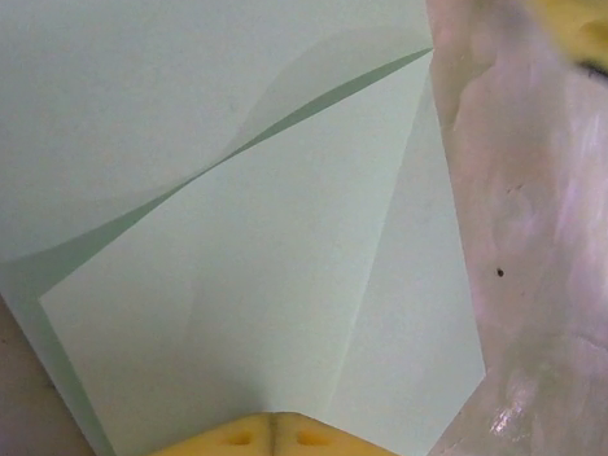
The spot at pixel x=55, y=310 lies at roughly 6.5 centimetres from the camera.
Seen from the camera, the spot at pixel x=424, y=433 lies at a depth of 13.3 centimetres.
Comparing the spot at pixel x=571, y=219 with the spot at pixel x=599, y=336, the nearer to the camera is the spot at pixel x=571, y=219.
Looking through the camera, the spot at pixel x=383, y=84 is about 10.7 centimetres away.
